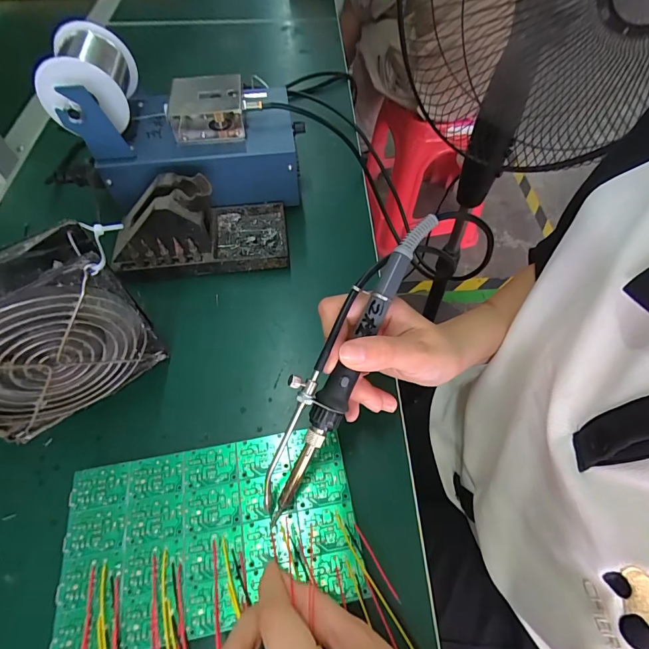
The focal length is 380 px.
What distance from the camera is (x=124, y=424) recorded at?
28.3 cm

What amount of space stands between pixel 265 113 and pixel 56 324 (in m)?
0.268

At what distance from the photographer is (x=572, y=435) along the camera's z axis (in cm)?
22.6

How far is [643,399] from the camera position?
19.0 centimetres

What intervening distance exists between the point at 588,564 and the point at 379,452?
132 millimetres

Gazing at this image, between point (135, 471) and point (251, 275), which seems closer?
point (135, 471)

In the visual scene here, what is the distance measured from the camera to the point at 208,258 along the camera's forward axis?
349 mm

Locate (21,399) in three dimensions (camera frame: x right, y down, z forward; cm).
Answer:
(-19.6, 4.9, 24.7)

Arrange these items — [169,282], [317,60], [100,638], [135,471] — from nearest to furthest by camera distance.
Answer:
1. [100,638]
2. [135,471]
3. [169,282]
4. [317,60]

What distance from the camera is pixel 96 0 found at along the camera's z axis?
792 mm

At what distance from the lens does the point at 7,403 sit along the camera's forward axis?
0.243 meters

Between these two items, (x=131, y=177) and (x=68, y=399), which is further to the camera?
(x=131, y=177)

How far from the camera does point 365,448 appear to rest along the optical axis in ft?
0.919

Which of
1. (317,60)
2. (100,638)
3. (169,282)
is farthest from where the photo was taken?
(317,60)

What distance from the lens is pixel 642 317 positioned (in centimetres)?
20.0

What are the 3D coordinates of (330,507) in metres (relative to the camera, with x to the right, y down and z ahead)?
(0.004, 0.116, 0.244)

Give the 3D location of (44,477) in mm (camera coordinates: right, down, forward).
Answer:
(-195, 107, 266)

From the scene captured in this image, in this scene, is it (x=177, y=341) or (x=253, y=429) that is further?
(x=177, y=341)

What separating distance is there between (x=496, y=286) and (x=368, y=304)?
125.1 centimetres

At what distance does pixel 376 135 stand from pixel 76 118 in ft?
4.046

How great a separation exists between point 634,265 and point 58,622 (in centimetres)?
36.8

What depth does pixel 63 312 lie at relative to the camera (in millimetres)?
223

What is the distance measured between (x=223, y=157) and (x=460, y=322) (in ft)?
0.829
